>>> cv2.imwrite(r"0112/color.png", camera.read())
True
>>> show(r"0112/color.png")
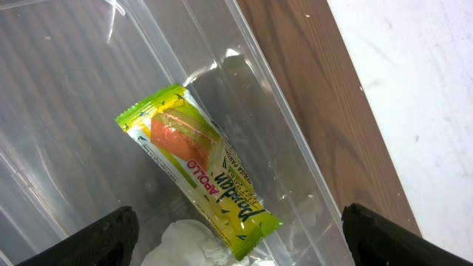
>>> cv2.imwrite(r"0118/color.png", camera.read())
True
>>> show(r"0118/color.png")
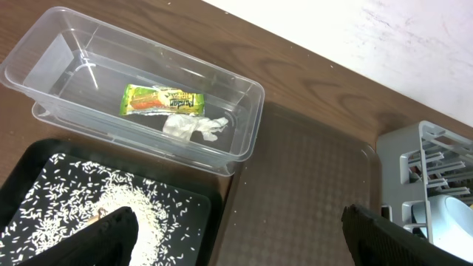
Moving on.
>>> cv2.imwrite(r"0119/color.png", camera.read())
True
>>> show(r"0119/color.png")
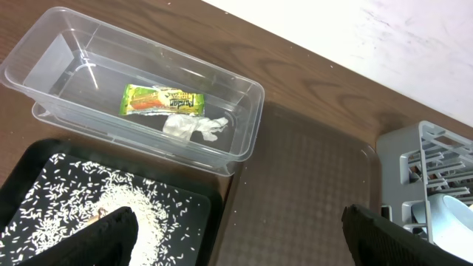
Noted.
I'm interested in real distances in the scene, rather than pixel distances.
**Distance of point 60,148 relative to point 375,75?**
roughly 68.2 cm

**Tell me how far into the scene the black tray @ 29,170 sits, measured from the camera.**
roughly 32.9 cm

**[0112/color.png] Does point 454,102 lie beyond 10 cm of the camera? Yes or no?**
yes

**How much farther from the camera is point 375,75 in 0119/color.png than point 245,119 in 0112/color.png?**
38.8 cm

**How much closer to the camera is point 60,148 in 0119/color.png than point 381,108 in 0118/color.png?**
23.9 cm

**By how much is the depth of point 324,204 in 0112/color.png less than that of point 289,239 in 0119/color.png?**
12.3 cm

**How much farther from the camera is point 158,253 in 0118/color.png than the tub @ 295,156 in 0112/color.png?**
7.7 cm

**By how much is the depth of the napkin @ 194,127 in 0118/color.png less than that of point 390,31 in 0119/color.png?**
9.3 cm

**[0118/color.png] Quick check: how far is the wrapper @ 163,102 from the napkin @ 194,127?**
roughly 7.0 cm

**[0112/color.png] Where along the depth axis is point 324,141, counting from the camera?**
roughly 29.0 cm

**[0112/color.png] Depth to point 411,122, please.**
roughly 31.5 cm

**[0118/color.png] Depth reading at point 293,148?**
roughly 47.2 cm

